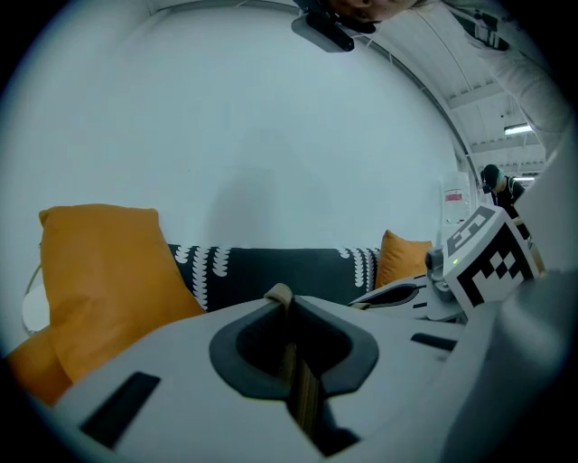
- I'd like the distance from the camera to point (362, 188). Answer in cm.
- Relative to the camera, point (362, 188) sits at a depth of 66.8 centimeters.
- Please report the distance between the lens and point (413, 245). Answer in cm.
- The estimated depth of point (413, 245) from the camera is 49.0 centimeters.
- Can you tell me which is farther away, point (219, 244) or point (285, 164)?
- Of point (219, 244) and point (285, 164), the camera is farther from point (285, 164).
- the depth at point (215, 200) (cm)?
- Point (215, 200) sits 47.4 centimeters from the camera.
- what is distance of point (239, 146) to the camera
Answer in cm.
- The z-distance from the camera to point (239, 146) is 50.3 centimeters.
- what's the real distance point (413, 245) to point (207, 266)
Answer in cm.
- The segment joining point (413, 245) and point (207, 266) has a length of 83.6 centimeters.
- what is distance of point (207, 266) to the camera
Answer in cm.
- From the lens, point (207, 266) is about 40.5 centimeters away.
